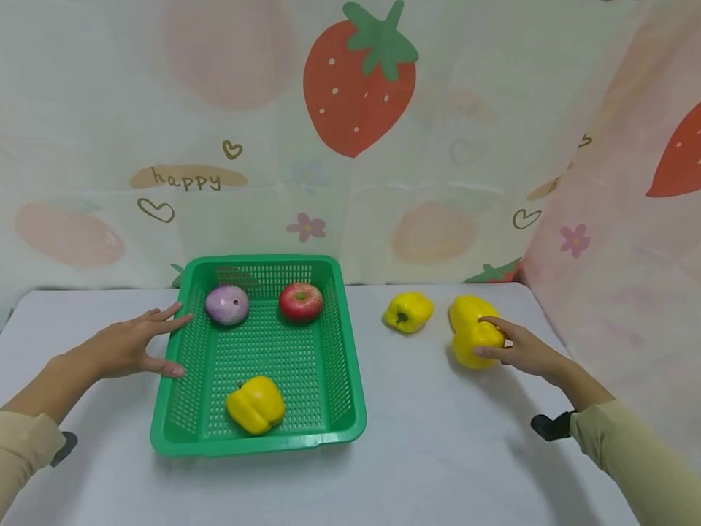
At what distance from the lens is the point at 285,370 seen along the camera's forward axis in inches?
24.70

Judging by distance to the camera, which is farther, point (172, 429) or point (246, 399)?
point (246, 399)

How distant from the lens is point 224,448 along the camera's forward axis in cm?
43.6

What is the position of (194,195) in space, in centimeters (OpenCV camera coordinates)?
(-22.9, -11.0, 54.0)

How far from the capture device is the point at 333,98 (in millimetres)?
465

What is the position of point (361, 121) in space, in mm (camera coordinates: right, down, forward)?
(14, -202, 484)

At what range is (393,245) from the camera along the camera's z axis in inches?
27.88

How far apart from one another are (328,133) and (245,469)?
52.4cm

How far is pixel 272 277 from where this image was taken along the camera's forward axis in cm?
68.9

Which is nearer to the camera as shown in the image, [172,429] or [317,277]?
[172,429]

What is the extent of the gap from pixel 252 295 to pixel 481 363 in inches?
16.73

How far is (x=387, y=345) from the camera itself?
27.49 inches

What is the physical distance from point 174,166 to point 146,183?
0.055m

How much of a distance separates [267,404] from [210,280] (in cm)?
26.8

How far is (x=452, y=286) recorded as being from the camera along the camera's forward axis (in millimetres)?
838

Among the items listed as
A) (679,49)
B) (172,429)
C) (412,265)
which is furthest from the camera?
(412,265)

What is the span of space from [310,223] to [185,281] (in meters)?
0.233

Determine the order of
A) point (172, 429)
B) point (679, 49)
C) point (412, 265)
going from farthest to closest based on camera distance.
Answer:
point (412, 265)
point (679, 49)
point (172, 429)

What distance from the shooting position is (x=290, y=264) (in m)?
0.682

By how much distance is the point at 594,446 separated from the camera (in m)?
0.451

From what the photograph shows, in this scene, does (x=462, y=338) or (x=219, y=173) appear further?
(x=462, y=338)

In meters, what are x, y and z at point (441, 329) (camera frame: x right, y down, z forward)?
(0.177, 0.143, 0.742)

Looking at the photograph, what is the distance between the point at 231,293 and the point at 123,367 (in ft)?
0.788
